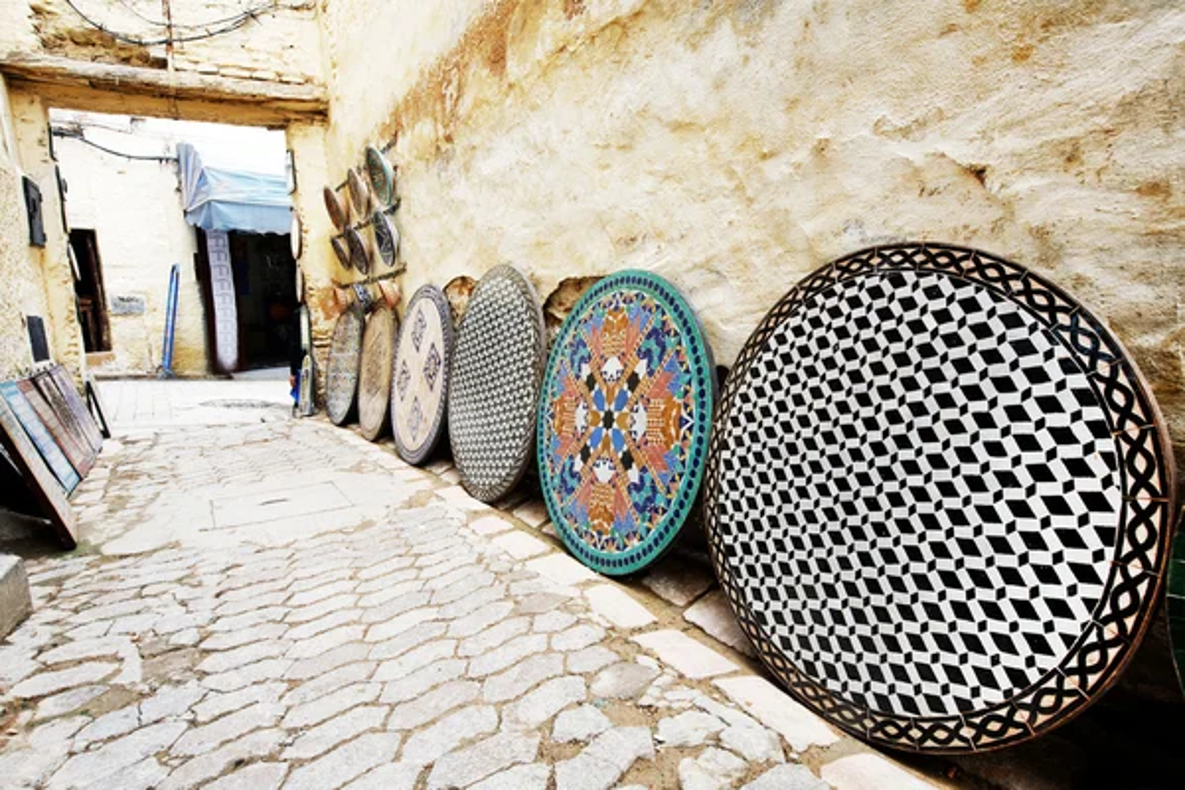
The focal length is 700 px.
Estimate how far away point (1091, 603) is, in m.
1.53
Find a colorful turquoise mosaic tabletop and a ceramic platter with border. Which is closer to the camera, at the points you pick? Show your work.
Colorful turquoise mosaic tabletop: at (625, 421), depth ≈ 248.6 cm
Ceramic platter with border: at (939, 500), depth ≈ 172.9 cm
Comparison: 172.9 < 248.6
Closer: ceramic platter with border
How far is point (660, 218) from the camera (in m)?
2.62
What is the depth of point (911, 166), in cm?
192.8
